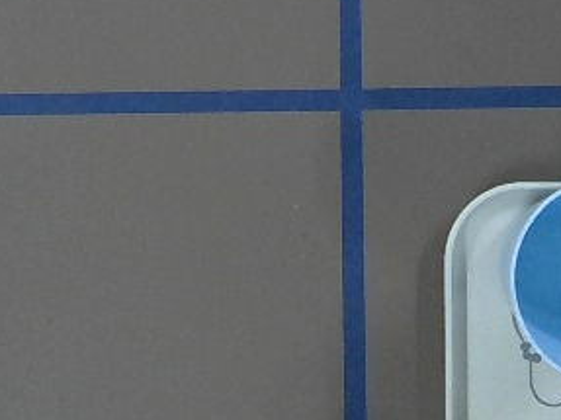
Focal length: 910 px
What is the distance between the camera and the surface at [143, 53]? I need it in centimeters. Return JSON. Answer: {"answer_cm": 42.0}
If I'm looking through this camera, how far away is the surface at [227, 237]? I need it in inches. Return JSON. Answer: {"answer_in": 16.5}
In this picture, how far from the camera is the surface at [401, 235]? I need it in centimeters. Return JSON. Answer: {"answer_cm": 41.5}
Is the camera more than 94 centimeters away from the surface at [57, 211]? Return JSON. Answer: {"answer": false}
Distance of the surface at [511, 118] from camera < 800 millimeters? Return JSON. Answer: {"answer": true}
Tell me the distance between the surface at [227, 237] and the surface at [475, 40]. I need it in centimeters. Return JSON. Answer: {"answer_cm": 14.6}
